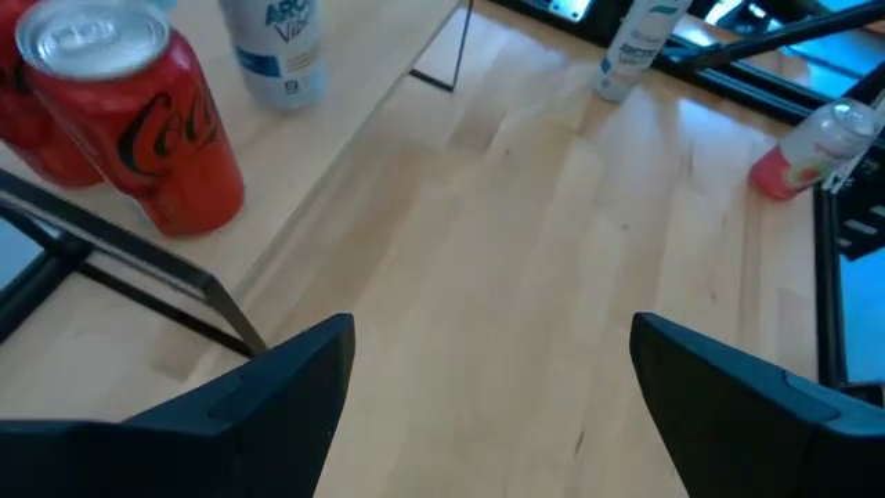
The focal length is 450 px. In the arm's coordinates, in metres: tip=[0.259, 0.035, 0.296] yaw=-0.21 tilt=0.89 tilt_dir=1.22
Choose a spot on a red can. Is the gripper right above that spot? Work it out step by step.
Red can: pixel (35, 137)
Spot straight below the gripper: (396, 461)
Gap right in the picture ≈ -0.222 m
Gap up in the picture ≈ 0.141 m
Picture right, in the arm's axes = (cos(yaw), sin(yaw)) = (cos(-0.21), sin(-0.21)) = (0.978, -0.208)
Picture up, in the arm's axes = (-sin(yaw), cos(yaw)) = (0.208, 0.978)
Move = gap right × picture right + gap up × picture up = -0.222 × (0.978, -0.208) + 0.141 × (0.208, 0.978) = (-0.188, 0.184) m
New position = tip + move = (0.259, 0.035) + (-0.188, 0.184) = (0.071, 0.219) m
Distance to move = √((-0.188)² + 0.184²) = 0.263 m
Lined up (within 0.02 m)? 0.263 ≥ 0.02, so no
